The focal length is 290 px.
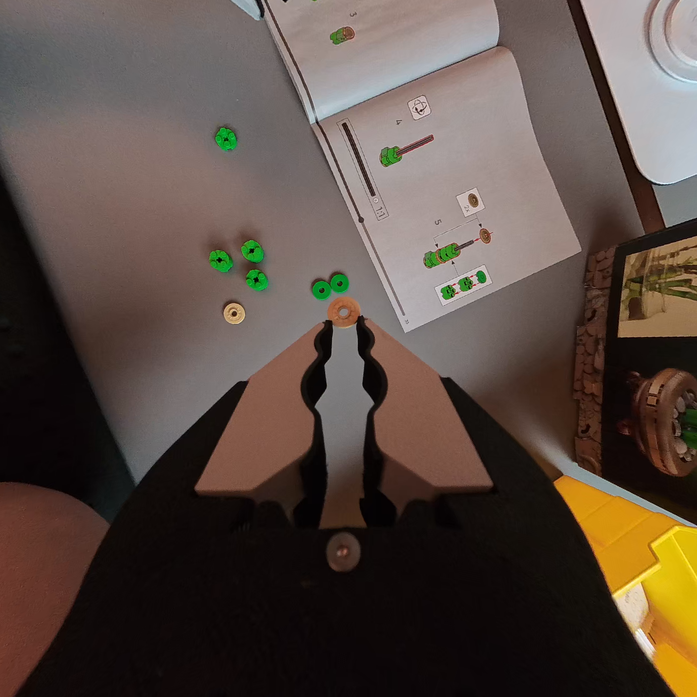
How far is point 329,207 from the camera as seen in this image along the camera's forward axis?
252mm

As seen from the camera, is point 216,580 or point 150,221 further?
point 150,221

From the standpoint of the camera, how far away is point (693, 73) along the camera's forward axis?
0.252 meters

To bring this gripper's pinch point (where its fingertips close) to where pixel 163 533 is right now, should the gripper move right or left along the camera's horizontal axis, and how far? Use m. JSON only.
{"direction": "left", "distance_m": 0.034}

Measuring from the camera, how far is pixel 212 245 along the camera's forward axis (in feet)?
0.815

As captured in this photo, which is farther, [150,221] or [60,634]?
[150,221]

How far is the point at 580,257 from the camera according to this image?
26.2 centimetres

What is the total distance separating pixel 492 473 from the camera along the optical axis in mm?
67

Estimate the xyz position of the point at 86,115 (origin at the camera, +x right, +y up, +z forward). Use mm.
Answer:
(-215, 191, 241)

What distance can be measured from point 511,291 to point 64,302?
383mm

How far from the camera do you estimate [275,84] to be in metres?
0.247

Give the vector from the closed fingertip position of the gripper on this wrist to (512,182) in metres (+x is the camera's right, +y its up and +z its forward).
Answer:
(0.145, 0.133, 0.104)

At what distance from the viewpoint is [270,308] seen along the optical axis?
252 mm

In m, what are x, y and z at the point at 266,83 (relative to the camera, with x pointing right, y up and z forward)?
(-0.069, 0.223, 0.246)

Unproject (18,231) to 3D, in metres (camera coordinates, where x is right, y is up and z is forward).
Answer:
(-0.266, 0.094, 0.236)

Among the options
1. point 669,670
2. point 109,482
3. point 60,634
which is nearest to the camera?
point 60,634

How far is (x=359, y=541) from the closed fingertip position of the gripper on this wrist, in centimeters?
11.2

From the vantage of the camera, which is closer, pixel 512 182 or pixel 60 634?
pixel 60 634

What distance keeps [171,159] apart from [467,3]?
0.276 metres

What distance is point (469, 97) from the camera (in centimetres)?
24.9

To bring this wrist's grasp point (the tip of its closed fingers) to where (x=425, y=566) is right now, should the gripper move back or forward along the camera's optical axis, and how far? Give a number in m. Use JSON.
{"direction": "back", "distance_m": 0.105}

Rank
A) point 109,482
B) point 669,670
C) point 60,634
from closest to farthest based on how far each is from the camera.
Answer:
point 60,634 → point 109,482 → point 669,670

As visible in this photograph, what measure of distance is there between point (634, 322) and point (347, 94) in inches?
11.35

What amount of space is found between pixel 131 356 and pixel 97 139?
0.593 feet

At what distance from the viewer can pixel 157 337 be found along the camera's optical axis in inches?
9.78

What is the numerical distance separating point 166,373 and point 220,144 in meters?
0.197
